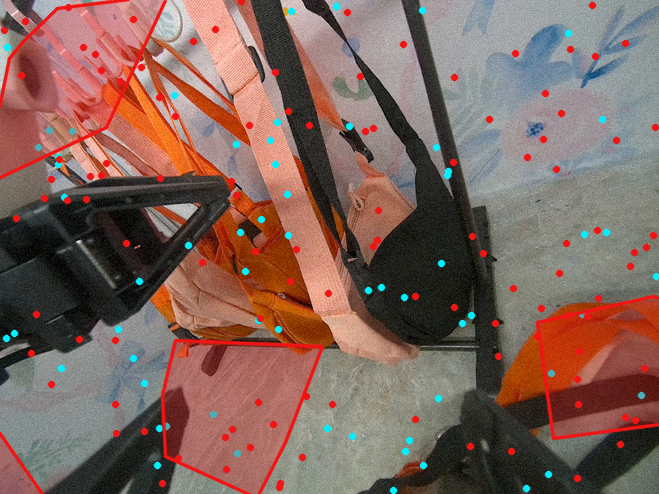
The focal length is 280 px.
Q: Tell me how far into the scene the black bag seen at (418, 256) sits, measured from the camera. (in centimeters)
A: Around 39.8 centimetres
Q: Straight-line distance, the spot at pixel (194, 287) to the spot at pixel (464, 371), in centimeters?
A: Around 38.0 centimetres
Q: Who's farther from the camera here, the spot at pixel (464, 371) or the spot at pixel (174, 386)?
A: The spot at pixel (174, 386)
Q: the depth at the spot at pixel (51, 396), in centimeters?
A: Around 61.6 centimetres
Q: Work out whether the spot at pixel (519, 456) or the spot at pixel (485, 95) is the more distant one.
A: The spot at pixel (485, 95)
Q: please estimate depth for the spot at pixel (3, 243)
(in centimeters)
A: Around 12.1 centimetres
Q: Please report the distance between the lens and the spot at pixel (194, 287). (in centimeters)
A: Around 38.5 centimetres
